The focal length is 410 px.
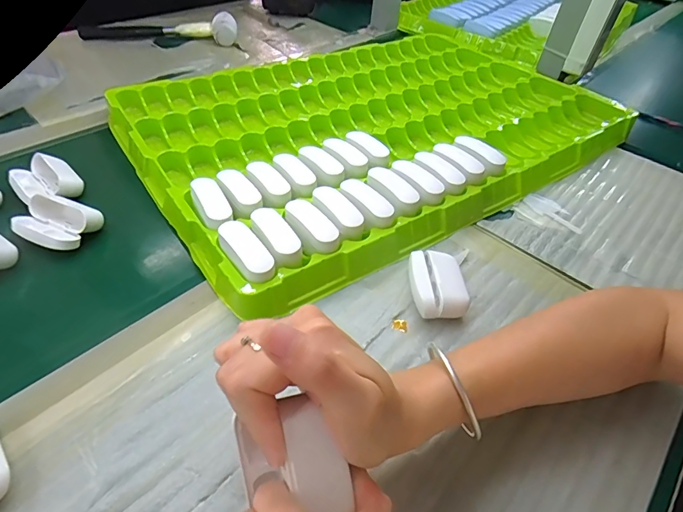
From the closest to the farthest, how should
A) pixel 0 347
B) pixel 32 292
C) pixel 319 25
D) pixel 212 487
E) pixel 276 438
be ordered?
pixel 276 438
pixel 212 487
pixel 0 347
pixel 32 292
pixel 319 25

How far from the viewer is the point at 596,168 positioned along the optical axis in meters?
0.51

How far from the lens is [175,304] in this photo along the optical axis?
33.4cm

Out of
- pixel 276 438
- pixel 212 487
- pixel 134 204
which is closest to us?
pixel 276 438

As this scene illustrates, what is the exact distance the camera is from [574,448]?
26.2cm

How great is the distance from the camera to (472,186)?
0.42m

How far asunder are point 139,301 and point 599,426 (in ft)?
1.16

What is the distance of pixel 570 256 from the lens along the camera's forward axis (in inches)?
15.61

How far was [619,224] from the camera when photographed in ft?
1.42

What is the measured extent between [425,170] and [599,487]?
29.0cm

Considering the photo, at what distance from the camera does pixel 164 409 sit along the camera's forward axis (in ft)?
0.88

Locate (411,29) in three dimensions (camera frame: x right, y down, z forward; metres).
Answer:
(0.141, -0.455, 0.831)

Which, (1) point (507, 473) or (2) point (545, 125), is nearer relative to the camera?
(1) point (507, 473)

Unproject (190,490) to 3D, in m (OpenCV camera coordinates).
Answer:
(-0.088, 0.136, 0.240)

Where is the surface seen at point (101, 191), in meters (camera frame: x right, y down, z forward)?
(-0.250, -0.067, 0.432)

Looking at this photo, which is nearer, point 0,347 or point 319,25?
point 0,347

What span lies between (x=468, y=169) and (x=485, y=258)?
9.9 cm

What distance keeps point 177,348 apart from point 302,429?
15.6cm

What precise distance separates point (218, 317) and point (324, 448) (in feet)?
0.55

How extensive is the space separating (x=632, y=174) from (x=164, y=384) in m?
0.56

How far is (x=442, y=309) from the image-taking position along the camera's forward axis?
0.32 metres

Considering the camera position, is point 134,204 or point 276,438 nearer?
point 276,438

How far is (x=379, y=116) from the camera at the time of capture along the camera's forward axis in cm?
57.4
